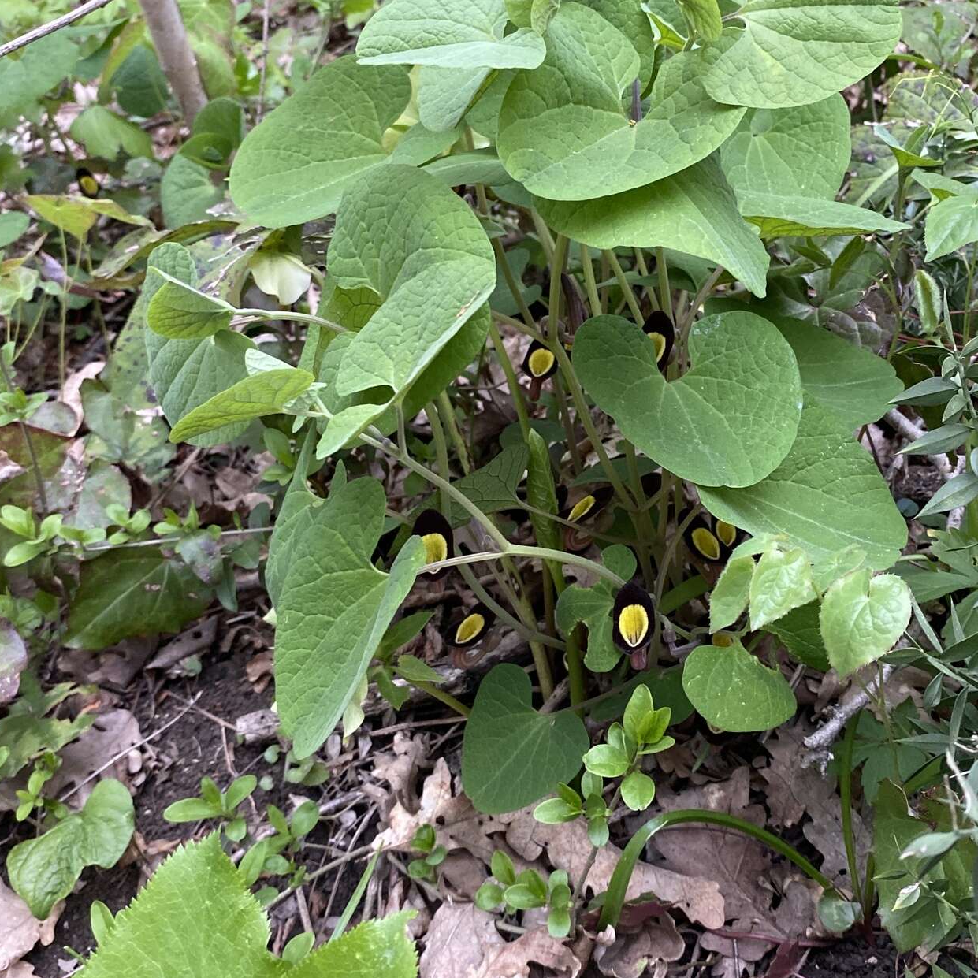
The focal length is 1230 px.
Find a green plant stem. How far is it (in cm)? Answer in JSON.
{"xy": [684, 820], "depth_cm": 44.0}
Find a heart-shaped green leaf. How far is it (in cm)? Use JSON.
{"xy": [333, 607], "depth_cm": 41.9}
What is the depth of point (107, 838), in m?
0.547
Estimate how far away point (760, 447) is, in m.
0.419
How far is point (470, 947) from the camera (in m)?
0.493
